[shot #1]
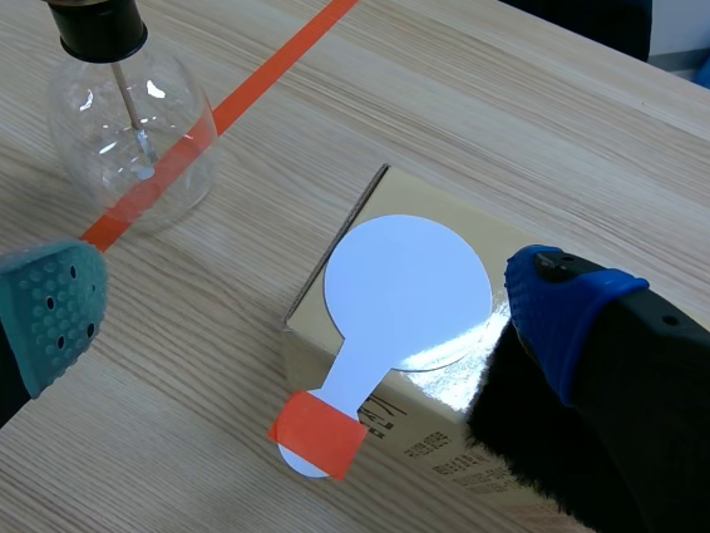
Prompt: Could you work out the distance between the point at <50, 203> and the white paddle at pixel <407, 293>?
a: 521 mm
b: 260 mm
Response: b

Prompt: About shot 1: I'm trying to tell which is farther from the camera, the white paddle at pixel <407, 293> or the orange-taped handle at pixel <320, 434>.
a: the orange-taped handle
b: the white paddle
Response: b

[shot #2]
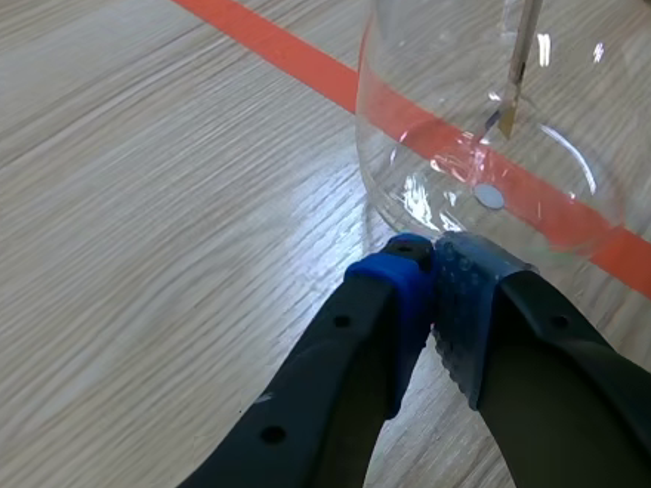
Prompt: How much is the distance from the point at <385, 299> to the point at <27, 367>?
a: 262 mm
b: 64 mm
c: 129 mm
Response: c

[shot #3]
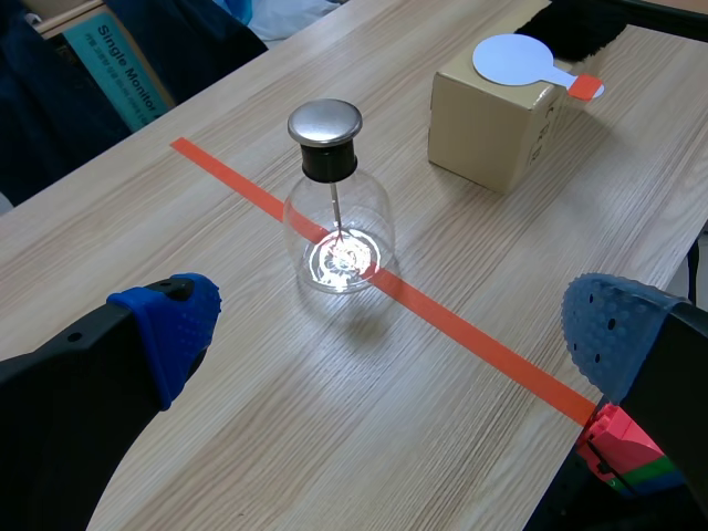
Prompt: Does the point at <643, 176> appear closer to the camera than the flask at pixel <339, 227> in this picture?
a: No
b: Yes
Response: a

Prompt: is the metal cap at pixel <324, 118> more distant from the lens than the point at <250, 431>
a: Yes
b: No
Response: b

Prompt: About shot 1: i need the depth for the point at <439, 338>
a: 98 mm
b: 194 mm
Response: b

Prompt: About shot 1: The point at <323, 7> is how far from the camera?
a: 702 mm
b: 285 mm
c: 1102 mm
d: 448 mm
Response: d

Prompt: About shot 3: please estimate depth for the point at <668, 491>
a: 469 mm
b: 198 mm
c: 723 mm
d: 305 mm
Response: d

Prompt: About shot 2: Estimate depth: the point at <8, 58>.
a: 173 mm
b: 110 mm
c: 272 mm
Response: c

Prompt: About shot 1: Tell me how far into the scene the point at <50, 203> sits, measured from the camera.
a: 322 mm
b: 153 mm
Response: a

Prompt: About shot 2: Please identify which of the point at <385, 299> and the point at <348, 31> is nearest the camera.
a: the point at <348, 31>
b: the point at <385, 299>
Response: b

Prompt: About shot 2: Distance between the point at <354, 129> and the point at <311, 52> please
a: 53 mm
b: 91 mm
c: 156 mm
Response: a

